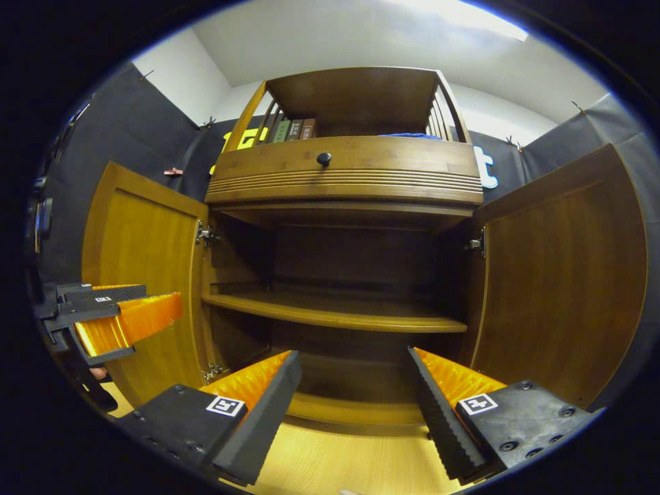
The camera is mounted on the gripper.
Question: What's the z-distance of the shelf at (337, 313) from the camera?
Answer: 434 millimeters

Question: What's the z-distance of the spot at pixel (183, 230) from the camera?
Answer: 362 millimeters

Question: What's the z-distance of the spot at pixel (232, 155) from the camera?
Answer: 438 millimeters

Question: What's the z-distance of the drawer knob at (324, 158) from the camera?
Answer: 364 millimeters

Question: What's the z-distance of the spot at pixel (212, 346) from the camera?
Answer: 450 millimeters

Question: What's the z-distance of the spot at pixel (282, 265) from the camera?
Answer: 782 millimeters

